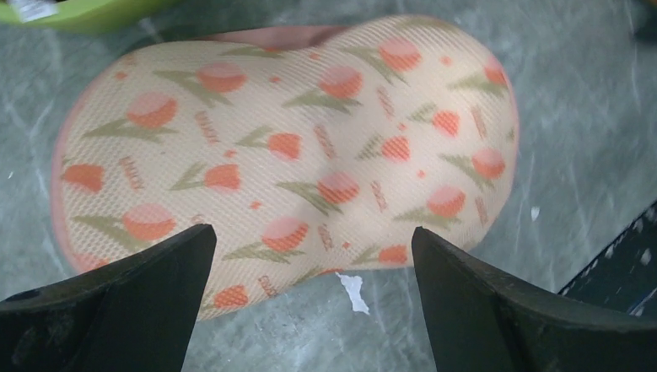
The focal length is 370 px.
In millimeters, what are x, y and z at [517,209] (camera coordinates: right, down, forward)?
(166, 21, 319)

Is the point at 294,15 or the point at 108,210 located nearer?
the point at 108,210

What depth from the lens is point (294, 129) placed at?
224 mm

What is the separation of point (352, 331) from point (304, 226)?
0.113m

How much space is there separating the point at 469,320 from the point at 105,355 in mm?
84

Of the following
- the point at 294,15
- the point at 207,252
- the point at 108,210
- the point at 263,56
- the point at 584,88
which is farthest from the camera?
the point at 584,88

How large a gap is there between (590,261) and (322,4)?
33.0 cm

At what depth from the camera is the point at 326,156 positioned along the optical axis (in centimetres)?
22.8

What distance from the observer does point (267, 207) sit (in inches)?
8.87

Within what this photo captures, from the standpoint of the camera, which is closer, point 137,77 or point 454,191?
point 137,77

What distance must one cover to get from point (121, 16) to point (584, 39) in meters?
0.383

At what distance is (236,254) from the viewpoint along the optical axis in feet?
0.735

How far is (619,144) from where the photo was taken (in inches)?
13.45

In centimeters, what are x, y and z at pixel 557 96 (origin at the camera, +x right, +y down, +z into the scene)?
(20.8, -8.1, 32.9)

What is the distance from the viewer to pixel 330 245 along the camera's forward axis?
0.248 metres

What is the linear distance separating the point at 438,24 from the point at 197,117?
6.70 inches

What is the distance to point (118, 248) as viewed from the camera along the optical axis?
0.211 metres

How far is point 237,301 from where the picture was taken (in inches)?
9.02

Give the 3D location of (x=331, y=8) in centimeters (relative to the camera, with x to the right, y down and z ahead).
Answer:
(0.3, -14.1, 28.9)

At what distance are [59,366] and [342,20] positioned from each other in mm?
286

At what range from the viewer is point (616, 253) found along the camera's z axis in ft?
1.111

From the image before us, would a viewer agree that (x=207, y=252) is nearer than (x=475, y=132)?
Yes

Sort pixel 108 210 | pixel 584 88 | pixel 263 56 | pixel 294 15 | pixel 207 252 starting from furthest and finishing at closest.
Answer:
pixel 584 88
pixel 294 15
pixel 263 56
pixel 108 210
pixel 207 252
